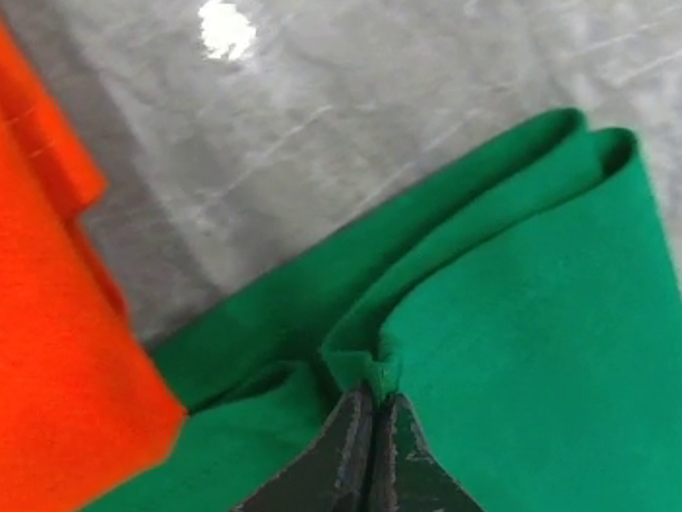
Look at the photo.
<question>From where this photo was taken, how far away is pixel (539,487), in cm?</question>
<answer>20.3 cm</answer>
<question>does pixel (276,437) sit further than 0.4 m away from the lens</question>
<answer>no</answer>
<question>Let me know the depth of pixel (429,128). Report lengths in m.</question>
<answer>0.177 m</answer>
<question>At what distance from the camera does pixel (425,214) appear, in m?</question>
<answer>0.179 m</answer>
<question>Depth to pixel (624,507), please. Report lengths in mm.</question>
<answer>214 mm</answer>
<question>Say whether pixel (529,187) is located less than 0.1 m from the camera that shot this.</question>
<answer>no</answer>
